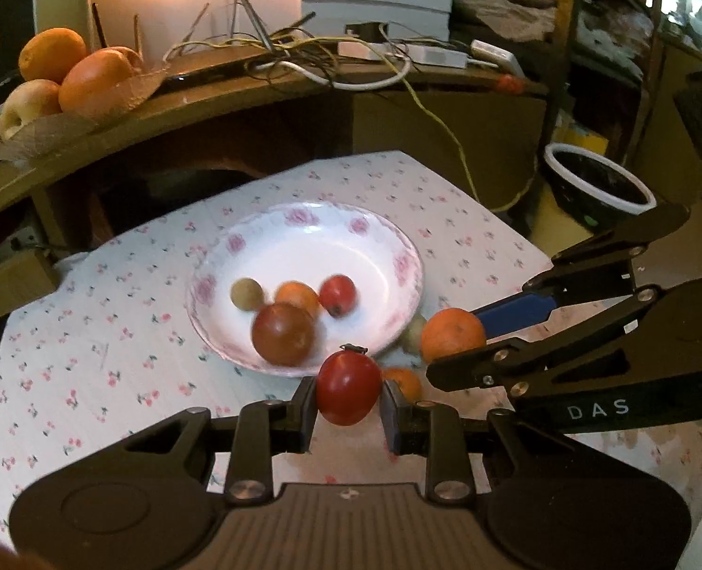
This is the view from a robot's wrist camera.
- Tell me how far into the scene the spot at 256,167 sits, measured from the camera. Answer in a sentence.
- The distance from the camera to the spot at 256,167 is 439 mm.
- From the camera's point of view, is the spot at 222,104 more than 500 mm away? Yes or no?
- no
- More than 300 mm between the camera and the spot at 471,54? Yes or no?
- yes
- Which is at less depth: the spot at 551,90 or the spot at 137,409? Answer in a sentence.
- In this photo, of the spot at 551,90 and the spot at 137,409, the one closer to the camera is the spot at 137,409.
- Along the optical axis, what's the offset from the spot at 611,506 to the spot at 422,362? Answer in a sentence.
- Relative to the spot at 611,506, the spot at 422,362 is further back by 203 mm.
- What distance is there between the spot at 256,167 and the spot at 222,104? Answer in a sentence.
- The segment joining the spot at 256,167 and the spot at 222,104 has a length of 124 mm.
